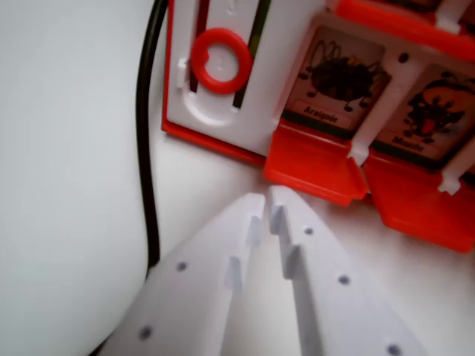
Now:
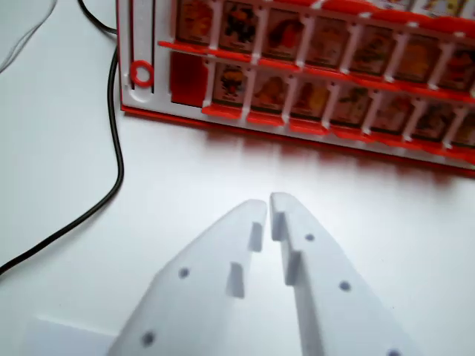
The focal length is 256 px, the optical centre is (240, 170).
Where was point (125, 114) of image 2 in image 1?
[168, 136]
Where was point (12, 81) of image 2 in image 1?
out of view
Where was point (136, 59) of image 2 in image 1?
[211, 27]
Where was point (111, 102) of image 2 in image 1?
[143, 116]
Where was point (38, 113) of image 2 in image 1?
[6, 110]
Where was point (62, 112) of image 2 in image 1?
[49, 112]
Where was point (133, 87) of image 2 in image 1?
[195, 89]
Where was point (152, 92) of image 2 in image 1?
[237, 106]
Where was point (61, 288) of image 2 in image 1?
out of view
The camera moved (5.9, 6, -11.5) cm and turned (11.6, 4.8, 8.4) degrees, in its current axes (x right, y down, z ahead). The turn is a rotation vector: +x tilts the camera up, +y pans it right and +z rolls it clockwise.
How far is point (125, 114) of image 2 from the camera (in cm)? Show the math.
Match in image 1: (168, 136)
Lens distortion: small
Corrected for the turn = (168, 136) rotated by (-11.6, -4.8, -8.4) degrees = (144, 200)
Disparity in y = 200 - 114 = 86 px
Pixels from centre = 200 - 170 = 30 px
Depth = (focal length * move down - pixels from centre * move ahead) / disparity = (256 * 6 - 30 * (-11.5)) / 86 = (1536 - (-345)) / 86 = 1881 / 86 = 21.9 cm
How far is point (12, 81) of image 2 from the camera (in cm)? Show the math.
Match in image 1: out of view, so can't triangulate
Depth by eye: about 22.8 cm
